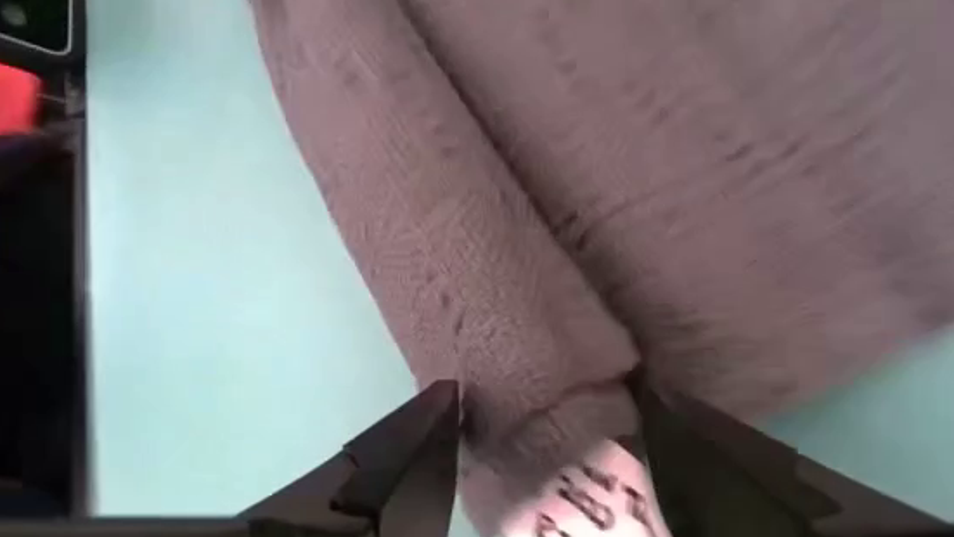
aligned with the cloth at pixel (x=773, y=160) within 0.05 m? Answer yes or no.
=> No.
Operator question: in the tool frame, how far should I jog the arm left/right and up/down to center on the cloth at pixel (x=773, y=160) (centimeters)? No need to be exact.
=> Right: 5 cm and up: 4 cm.
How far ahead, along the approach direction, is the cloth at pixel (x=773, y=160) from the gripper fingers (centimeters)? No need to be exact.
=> 3 cm.
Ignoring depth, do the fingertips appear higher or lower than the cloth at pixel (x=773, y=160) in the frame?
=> Lower.
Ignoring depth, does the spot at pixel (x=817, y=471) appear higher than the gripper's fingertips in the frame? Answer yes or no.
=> No.
